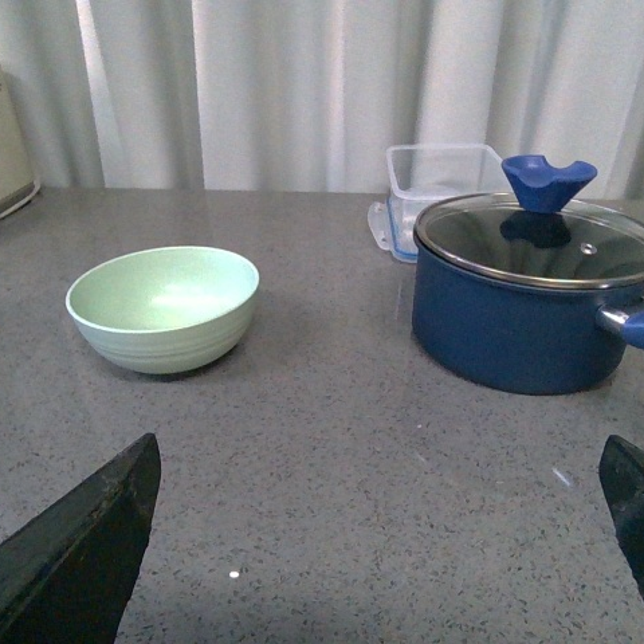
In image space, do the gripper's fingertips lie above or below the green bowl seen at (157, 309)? Below.
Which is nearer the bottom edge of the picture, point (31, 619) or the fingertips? Point (31, 619).
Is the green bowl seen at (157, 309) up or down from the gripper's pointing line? Down.
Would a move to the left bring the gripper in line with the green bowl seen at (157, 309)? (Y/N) Y.
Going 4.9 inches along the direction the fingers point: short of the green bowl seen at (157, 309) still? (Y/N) Y.
